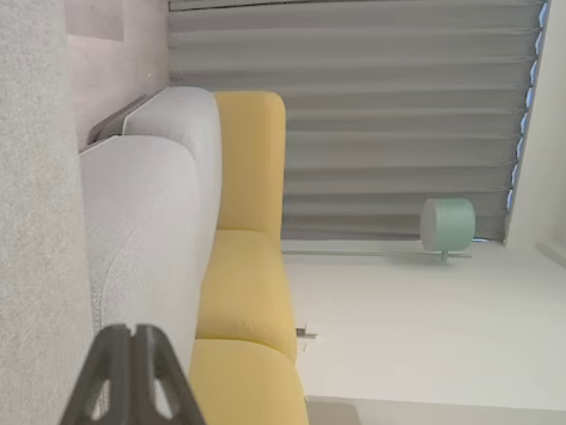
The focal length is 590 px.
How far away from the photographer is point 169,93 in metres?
2.374

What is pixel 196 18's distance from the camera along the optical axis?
3.543m

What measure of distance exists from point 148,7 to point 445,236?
6.223 ft

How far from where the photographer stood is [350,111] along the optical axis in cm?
373.7

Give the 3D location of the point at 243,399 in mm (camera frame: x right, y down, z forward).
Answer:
(-91, 465, 1448)

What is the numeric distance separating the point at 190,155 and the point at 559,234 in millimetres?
2944

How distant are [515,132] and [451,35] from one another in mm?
674

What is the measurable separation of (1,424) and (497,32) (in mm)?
3839

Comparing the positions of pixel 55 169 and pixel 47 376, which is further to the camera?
pixel 55 169

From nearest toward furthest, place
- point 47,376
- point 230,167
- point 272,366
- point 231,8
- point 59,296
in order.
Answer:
point 47,376 → point 59,296 → point 272,366 → point 230,167 → point 231,8

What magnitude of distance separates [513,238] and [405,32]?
1.377m

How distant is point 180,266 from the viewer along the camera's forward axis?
3.628ft

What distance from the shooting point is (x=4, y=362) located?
228mm

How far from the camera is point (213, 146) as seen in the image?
2.214 m

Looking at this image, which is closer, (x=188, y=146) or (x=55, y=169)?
(x=55, y=169)

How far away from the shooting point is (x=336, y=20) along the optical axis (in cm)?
361.7

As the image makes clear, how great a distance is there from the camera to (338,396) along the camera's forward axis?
2.074 meters

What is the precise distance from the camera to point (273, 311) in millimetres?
1974

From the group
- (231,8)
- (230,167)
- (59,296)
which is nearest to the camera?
(59,296)

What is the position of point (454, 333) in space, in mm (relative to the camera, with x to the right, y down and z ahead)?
(703, 517, 2670)

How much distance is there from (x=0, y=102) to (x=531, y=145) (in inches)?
152.92

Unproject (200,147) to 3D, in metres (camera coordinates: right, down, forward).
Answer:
(-0.250, -0.197, 1.821)
